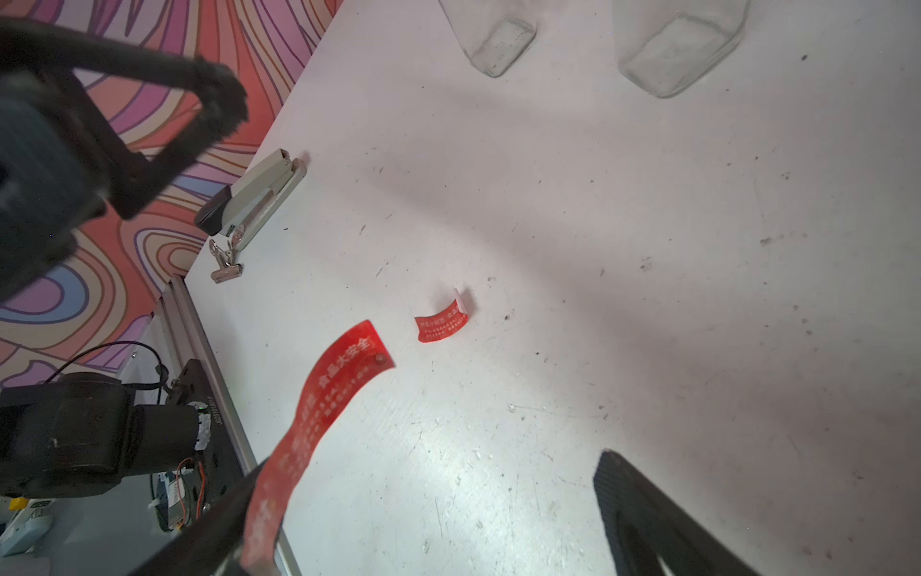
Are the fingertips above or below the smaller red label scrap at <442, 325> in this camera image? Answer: Below.
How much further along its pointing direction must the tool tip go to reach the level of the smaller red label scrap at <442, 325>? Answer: 148 mm.
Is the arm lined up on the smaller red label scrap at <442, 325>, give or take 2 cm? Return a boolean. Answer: False
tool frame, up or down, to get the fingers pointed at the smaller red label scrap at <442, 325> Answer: Down.
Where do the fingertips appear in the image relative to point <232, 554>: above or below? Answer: Above.
